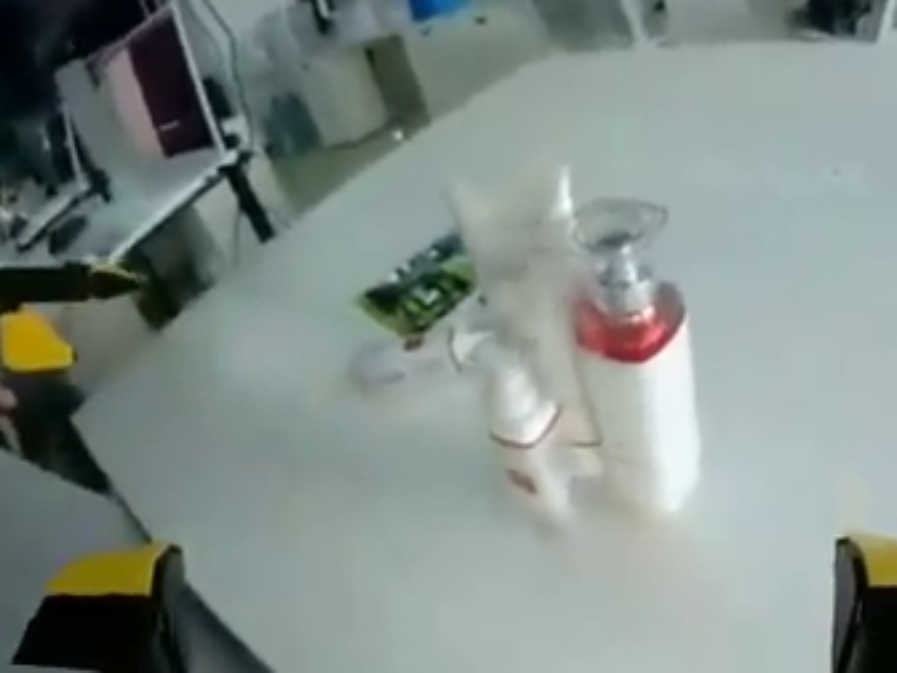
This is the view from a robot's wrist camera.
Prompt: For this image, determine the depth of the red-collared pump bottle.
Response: 20.7 cm

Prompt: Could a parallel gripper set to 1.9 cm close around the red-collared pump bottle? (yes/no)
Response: no

